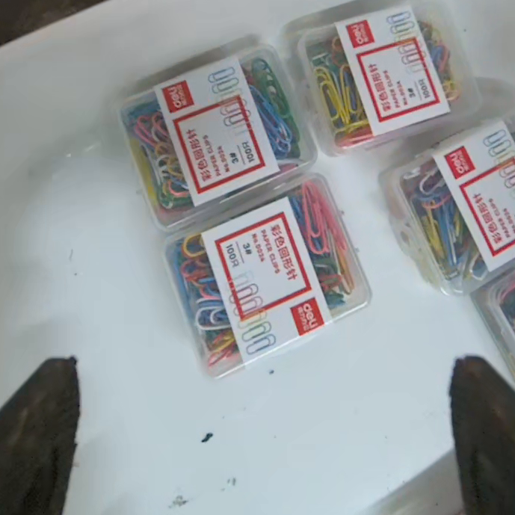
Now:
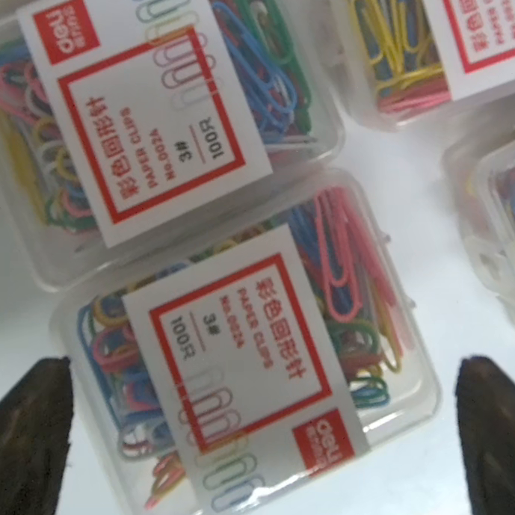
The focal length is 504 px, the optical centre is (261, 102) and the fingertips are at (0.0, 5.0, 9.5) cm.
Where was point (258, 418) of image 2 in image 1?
[272, 301]
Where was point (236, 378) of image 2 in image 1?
[260, 278]
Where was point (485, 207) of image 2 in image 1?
[398, 201]
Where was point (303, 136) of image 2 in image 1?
[296, 159]
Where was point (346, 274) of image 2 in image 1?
[320, 231]
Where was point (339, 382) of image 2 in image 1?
[315, 283]
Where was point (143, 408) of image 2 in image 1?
[210, 298]
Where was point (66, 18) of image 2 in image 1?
[177, 90]
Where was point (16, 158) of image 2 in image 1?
[140, 167]
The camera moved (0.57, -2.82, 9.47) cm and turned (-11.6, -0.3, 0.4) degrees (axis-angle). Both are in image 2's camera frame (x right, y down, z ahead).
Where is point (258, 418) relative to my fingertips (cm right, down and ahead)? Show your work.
In image 1: (272, 301)
Lens distortion: small
Without the rotation = (272, 301) rotated by (11.6, 0.3, -0.4) degrees = (275, 190)
Shift in y = 190 - 418 = -228 px
Pixels from centre = 190 - 102 = 88 px
Depth = (focal length * move down - pixels from centre * move ahead) / shift = (504 * (-2.82) - 88 * 9.47) / (-228) = (-1421.28 - 833.36) / (-228) = -2254.64 / (-228) = 9.9 cm
Right of the camera: about -0.1 cm
Down from the camera: about 5.8 cm
From the fingertips = (right, down, depth) - fingertips = (-0.1, 5.8, 9.9) - (0.0, 5.0, 9.5) = (-0.1, 0.8, 0.4) cm
If I closed now, would that point be between the fingertips? yes
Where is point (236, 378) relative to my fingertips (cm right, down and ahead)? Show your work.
In image 1: (260, 278)
Lens distortion: small
Without the rotation = (260, 278) rotated by (11.6, 0.3, -0.4) degrees = (263, 170)
Shift in y = 170 - 378 = -208 px
Pixels from centre = 170 - 102 = 68 px
Depth = (focal length * move down - pixels from centre * move ahead) / shift = (504 * (-2.82) - 68 * 9.47) / (-208) = (-1421.28 - 643.96) / (-208) = -2065.24 / (-208) = 9.9 cm
Right of the camera: about -0.5 cm
Down from the camera: about 5.1 cm
From the fingertips = (right, down, depth) - fingertips = (-0.5, 5.1, 9.9) - (0.0, 5.0, 9.5) = (-0.5, 0.1, 0.4) cm
If I closed now, would that point be between the fingertips? yes
